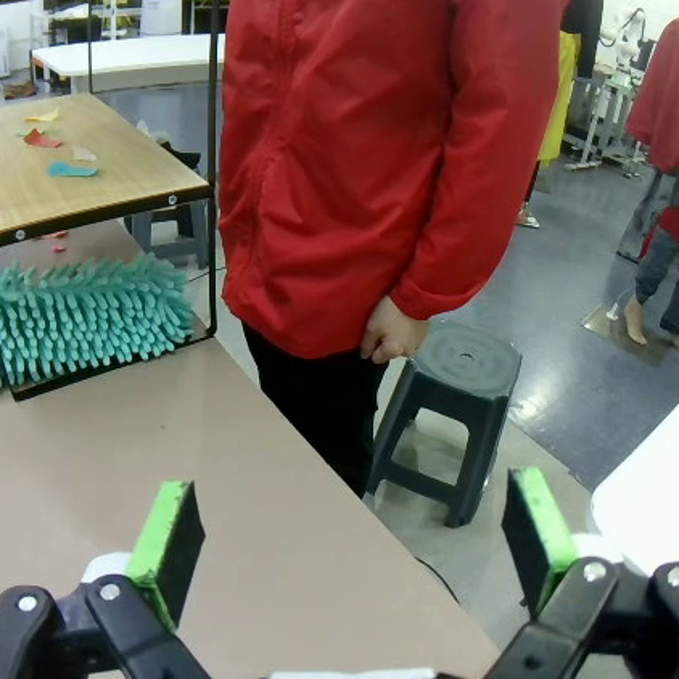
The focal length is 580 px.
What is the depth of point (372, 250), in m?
0.607
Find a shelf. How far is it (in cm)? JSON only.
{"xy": [57, 187], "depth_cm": 45.2}
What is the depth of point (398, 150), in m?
0.557
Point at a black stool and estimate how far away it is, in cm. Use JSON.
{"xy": [449, 406], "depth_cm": 126.6}
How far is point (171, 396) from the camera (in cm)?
49.9
